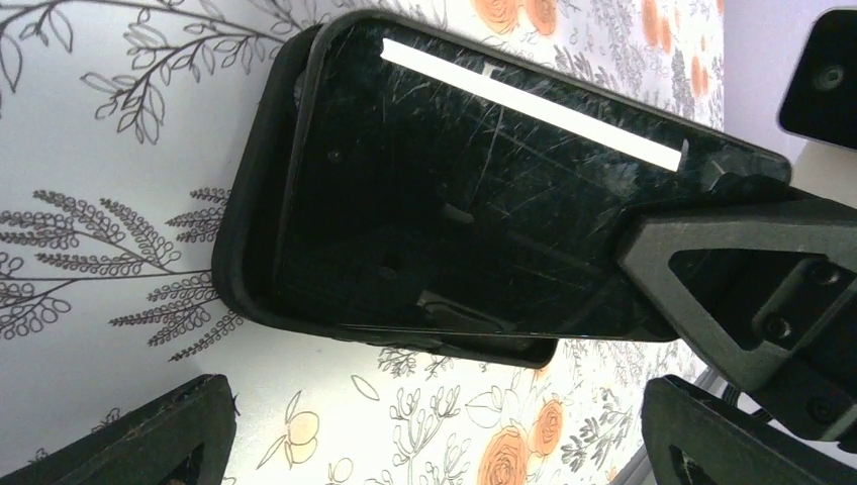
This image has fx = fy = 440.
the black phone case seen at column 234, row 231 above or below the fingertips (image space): above
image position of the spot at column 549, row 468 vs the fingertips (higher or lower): lower
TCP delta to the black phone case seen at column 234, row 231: left by 2 inches, up by 1 inch and forward by 1 inch
